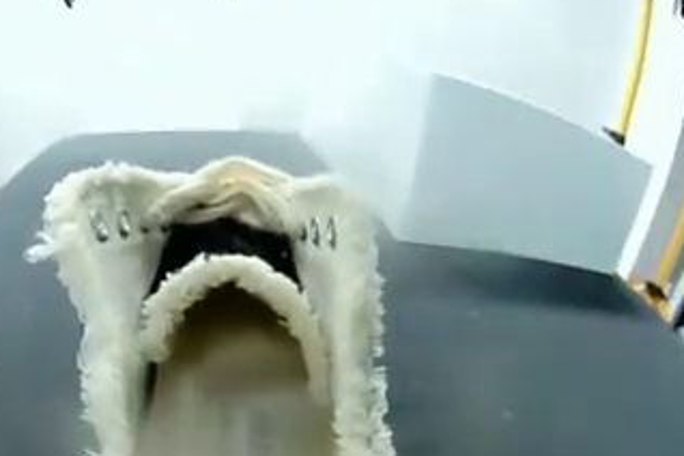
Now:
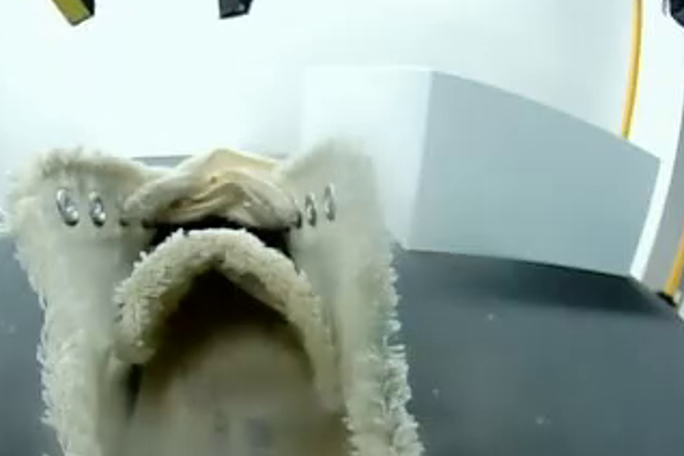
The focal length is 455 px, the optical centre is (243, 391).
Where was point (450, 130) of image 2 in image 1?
[448, 131]
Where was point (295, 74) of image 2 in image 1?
[296, 48]
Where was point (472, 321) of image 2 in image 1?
[457, 317]
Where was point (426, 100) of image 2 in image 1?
[427, 100]
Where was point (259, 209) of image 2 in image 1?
[268, 218]
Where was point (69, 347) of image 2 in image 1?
[106, 357]
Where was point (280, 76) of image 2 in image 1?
[281, 50]
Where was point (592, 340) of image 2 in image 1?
[570, 340]
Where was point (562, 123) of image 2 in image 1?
[558, 129]
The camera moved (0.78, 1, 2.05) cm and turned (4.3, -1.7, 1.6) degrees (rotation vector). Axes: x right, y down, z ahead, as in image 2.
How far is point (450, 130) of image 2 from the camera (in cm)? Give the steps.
In image 1: (448, 131)
Lens distortion: too large to triangulate
Depth ≈ 25.8 cm
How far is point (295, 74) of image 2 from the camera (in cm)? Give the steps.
In image 1: (296, 48)
Lens distortion: too large to triangulate
Depth ≈ 119.3 cm
